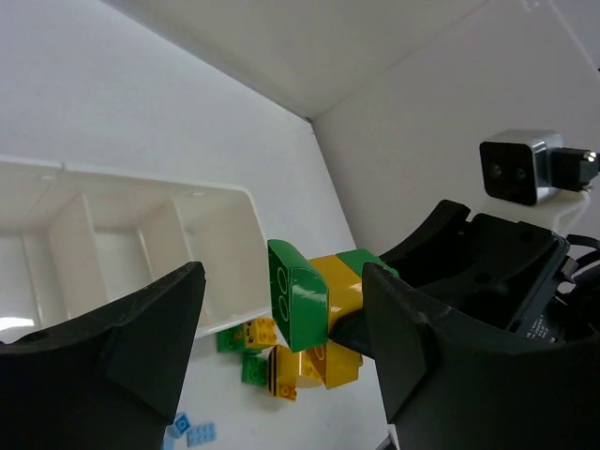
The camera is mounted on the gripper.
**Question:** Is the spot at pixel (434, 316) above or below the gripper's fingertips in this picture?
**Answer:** Below.

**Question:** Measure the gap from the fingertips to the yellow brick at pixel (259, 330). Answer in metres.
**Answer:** 0.276 m.

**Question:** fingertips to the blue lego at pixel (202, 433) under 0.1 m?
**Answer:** No.

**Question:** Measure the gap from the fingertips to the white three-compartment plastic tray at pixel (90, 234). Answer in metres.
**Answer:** 0.199 m.

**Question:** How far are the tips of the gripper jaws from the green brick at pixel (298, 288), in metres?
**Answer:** 0.020 m.

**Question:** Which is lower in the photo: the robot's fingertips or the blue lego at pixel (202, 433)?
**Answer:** The blue lego at pixel (202, 433).

